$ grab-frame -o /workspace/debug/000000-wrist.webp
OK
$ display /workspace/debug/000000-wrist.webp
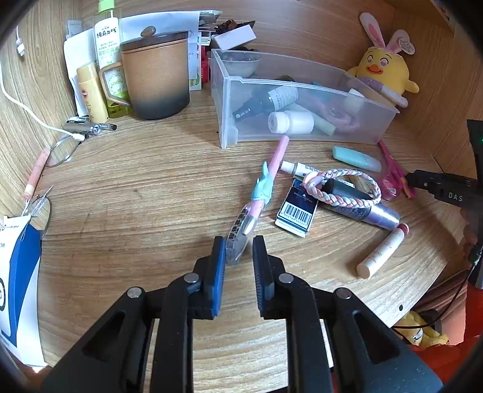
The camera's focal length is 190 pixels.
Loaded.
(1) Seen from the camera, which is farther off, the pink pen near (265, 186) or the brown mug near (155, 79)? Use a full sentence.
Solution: Of the pink pen near (265, 186) and the brown mug near (155, 79), the one sitting further away is the brown mug.
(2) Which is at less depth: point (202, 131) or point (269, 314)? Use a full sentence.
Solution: Weighing point (202, 131) against point (269, 314) for camera distance, the nearer is point (269, 314).
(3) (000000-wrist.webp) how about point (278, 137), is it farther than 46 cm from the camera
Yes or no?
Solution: No.
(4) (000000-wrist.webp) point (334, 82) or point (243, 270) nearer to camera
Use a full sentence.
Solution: Looking at point (334, 82) and point (243, 270), the camera sits closer to point (243, 270).
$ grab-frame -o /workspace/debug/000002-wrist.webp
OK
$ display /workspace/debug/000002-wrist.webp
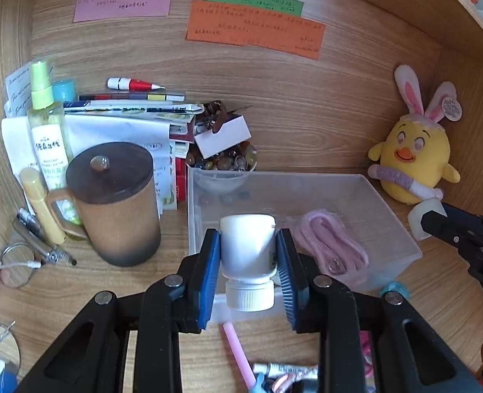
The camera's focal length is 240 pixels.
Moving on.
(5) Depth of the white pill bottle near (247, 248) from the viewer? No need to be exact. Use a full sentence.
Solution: The white pill bottle near (247, 248) lies at roughly 11 cm from the camera.
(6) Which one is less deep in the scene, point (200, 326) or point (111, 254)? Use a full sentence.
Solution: Measured from the camera, the closer of point (200, 326) and point (111, 254) is point (200, 326).
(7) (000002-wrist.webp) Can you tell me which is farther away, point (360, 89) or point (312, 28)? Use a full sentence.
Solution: Between point (360, 89) and point (312, 28), the one lying at greater depth is point (360, 89).
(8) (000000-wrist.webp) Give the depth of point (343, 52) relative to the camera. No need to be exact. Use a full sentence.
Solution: The camera sees point (343, 52) at a depth of 34 cm.
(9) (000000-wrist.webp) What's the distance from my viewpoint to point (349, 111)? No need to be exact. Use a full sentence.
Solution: From the look of it, point (349, 111) is 18 cm from the camera.
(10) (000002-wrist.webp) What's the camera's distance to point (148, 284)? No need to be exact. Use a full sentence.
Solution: The depth of point (148, 284) is 23 cm.
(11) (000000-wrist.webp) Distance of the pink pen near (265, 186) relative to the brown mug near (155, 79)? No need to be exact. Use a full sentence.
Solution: A straight line from the brown mug near (155, 79) to the pink pen near (265, 186) would be 18 cm long.
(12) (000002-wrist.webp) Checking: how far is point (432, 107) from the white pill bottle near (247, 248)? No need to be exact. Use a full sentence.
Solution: Point (432, 107) and the white pill bottle near (247, 248) are 49 cm apart.
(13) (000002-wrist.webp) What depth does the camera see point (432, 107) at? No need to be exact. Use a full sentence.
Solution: Point (432, 107) has a depth from the camera of 34 cm.
